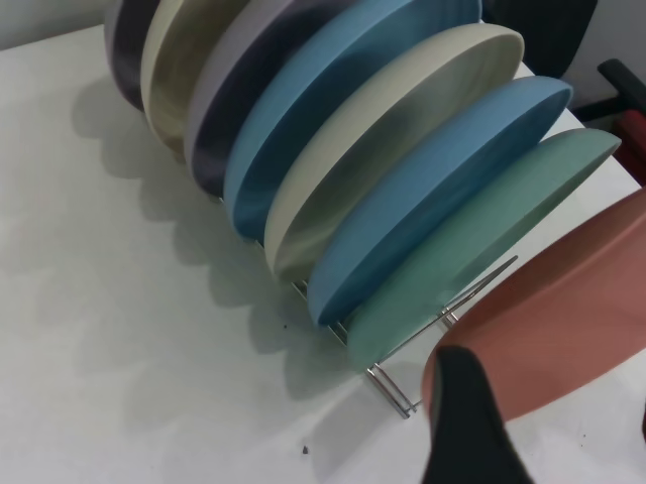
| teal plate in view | true |
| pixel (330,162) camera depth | 28 cm |
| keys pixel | not in the image |
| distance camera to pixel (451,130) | 28 cm |
